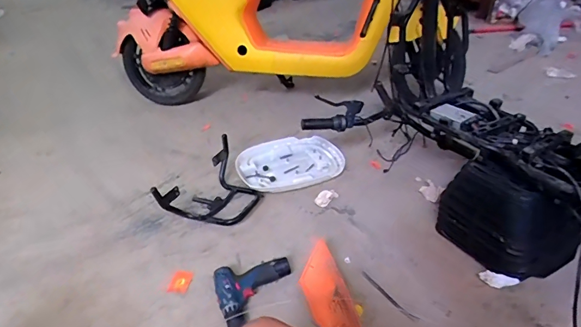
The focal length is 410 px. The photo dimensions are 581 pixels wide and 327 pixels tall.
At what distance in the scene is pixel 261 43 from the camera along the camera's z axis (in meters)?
1.563

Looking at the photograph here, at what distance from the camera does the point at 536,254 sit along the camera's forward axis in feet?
3.334

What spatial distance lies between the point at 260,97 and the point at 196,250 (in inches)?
32.82

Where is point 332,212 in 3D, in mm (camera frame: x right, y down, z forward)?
(128, 150, 1250)

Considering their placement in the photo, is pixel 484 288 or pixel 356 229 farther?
pixel 356 229

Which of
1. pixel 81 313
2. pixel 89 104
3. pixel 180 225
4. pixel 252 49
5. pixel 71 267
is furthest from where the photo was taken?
pixel 89 104

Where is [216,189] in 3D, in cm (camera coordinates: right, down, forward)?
(-23.8, 8.5, 133.1)

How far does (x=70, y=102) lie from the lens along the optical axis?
5.968 feet

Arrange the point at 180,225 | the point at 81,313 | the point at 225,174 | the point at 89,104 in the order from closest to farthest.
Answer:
1. the point at 81,313
2. the point at 180,225
3. the point at 225,174
4. the point at 89,104

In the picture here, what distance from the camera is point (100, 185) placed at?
132.5 centimetres

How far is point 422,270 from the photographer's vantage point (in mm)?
1058

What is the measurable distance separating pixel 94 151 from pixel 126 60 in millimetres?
461

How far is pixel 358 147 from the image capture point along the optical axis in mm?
1486

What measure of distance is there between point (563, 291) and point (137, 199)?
1.191m

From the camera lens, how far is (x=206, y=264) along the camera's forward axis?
1086 millimetres

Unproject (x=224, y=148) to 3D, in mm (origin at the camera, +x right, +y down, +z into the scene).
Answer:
(-216, -49, 1346)

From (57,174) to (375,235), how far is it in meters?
1.086

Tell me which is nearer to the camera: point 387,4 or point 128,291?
point 128,291

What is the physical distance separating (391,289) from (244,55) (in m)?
1.020

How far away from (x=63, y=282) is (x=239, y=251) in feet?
1.465

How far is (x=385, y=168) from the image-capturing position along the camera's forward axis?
1.422 metres

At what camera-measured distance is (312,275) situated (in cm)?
99.2

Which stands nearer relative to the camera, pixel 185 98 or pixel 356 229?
pixel 356 229
